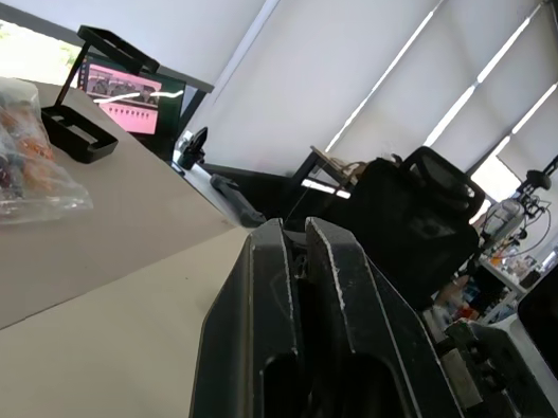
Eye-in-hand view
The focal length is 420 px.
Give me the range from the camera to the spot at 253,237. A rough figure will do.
8 cm.
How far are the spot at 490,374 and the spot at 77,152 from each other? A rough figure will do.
54 cm.
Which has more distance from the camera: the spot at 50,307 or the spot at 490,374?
The spot at 50,307.
